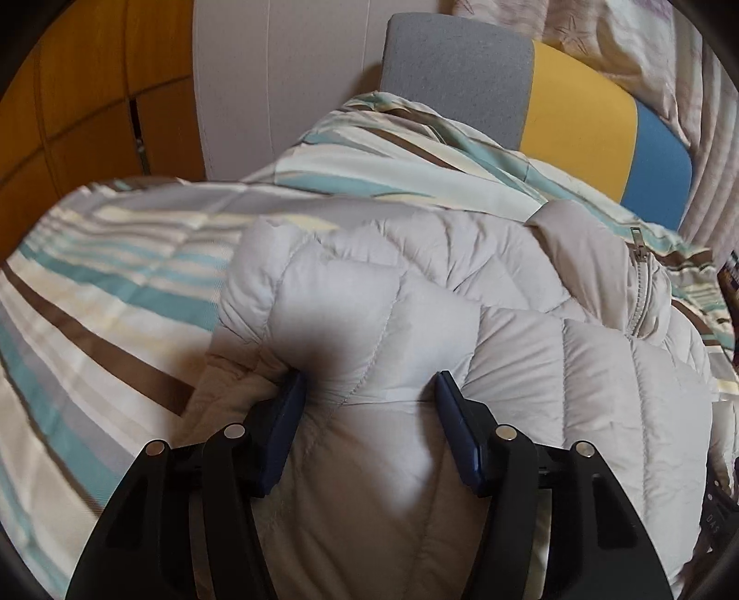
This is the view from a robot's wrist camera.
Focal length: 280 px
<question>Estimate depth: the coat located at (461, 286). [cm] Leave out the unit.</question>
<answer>14.4</answer>
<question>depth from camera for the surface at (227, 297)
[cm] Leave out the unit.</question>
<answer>10.6</answer>
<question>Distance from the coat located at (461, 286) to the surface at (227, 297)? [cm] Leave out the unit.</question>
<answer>11.3</answer>
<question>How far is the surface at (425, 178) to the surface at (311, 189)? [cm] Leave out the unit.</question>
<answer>13.7</answer>
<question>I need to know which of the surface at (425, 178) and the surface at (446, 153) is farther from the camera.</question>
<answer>surface at (446, 153)</answer>
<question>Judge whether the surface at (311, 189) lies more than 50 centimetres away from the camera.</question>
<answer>No</answer>
